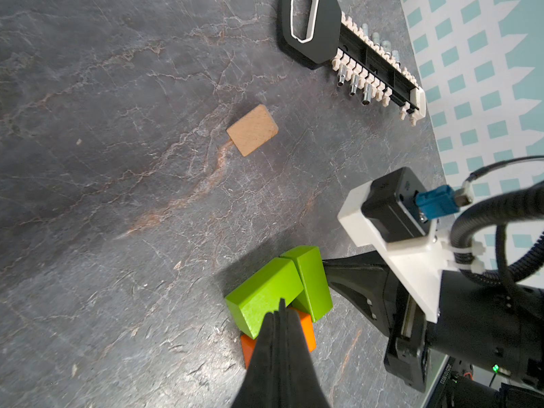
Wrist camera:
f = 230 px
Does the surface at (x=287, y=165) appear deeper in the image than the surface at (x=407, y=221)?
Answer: Yes
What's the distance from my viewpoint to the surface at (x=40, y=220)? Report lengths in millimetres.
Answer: Somewhere near 143 mm.
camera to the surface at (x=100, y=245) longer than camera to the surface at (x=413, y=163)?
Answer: No
